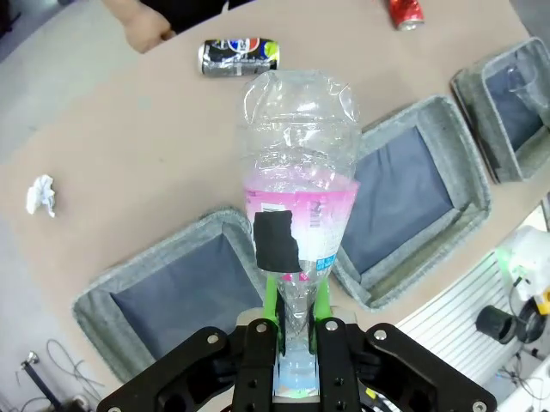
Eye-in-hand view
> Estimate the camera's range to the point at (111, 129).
0.441 metres.
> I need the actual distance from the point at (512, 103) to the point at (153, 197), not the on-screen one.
0.653 metres.
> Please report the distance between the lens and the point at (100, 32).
1.222 metres.
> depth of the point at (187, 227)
0.452 metres.
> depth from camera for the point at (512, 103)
0.441 metres.
